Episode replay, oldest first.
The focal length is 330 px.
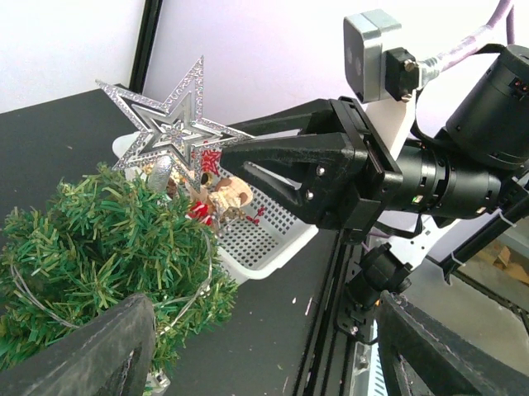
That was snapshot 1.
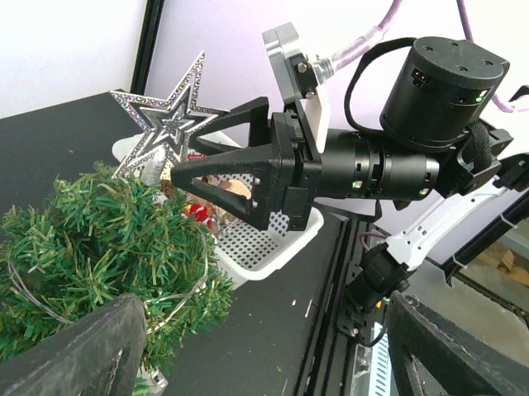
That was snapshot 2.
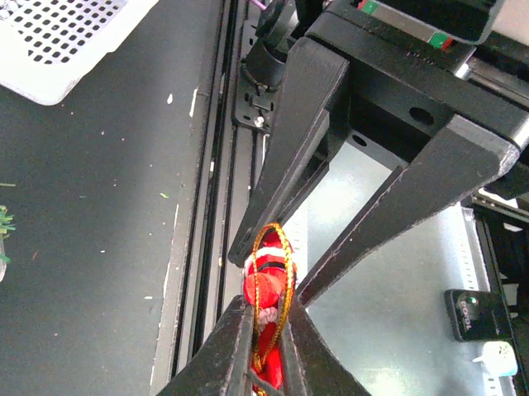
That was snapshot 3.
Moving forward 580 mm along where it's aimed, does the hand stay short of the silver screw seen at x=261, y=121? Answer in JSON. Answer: {"result": false}
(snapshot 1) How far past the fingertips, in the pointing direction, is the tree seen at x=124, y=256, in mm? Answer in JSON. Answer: {"result_mm": 119}
